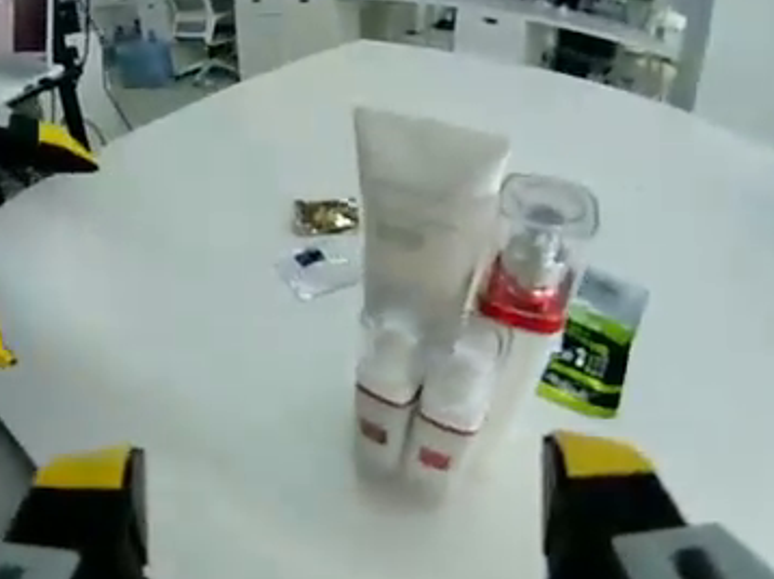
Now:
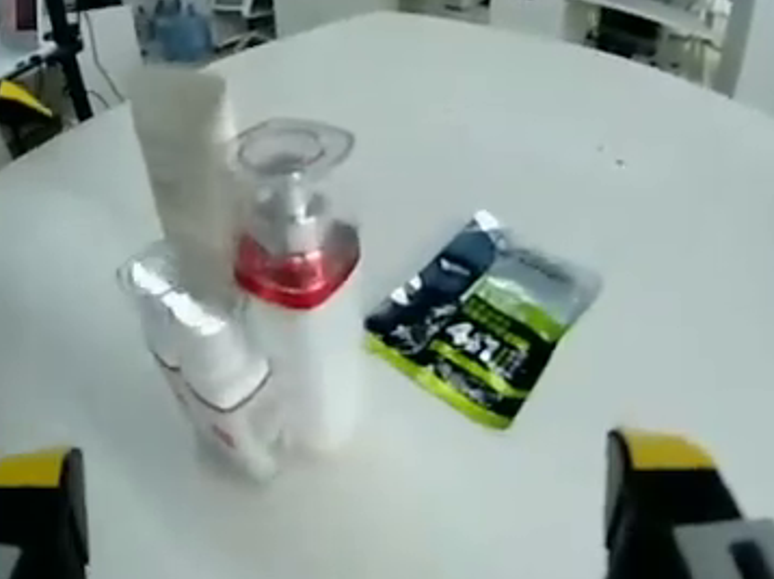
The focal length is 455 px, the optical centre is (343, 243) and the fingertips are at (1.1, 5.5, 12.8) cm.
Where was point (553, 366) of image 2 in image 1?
[632, 365]
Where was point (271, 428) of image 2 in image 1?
[474, 446]
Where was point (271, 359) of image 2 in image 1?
[495, 384]
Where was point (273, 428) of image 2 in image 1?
[472, 446]
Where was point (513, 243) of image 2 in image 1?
[572, 264]
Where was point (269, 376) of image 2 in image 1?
[493, 400]
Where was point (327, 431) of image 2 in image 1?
[501, 444]
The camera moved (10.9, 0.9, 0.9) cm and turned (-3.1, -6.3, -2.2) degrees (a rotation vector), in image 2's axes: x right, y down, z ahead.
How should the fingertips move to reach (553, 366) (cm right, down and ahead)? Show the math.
Match in image 1: (632, 365)
Lens distortion: too large to triangulate
Depth by eye ≈ 25.1 cm
Right of the camera ≈ 12.9 cm
Down from the camera ≈ 7.6 cm
From the fingertips = (right, down, depth) - fingertips = (12.9, 7.6, 25.1) - (1.1, 5.5, 12.8) = (11.8, 2.1, 12.3) cm
Between the fingers? no
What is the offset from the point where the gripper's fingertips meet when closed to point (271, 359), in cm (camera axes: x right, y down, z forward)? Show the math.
Match in image 1: (495, 384)
Lens distortion: noticeable, but triangulation still works here
Without the rotation = (495, 384) rotated by (3.1, 6.3, 2.2) degrees = (545, 370)
Parallax in x = 545 - 271 = 274 px
Pixels from centre = 545 - 343 = 202 px
Depth = (focal length × move right - pixels from centre × move ahead) / parallax = (455 × 10.9 - 202 × 0.9) / 274 = (4959.5 - 181.8) / 274 = 4777.7 / 274 = 17.4 cm
Right of the camera ≈ -2.9 cm
Down from the camera ≈ 4.6 cm
From the fingertips = (right, down, depth) - fingertips = (-2.9, 4.6, 17.4) - (1.1, 5.5, 12.8) = (-4.0, -0.9, 4.6) cm
Between the fingers? no
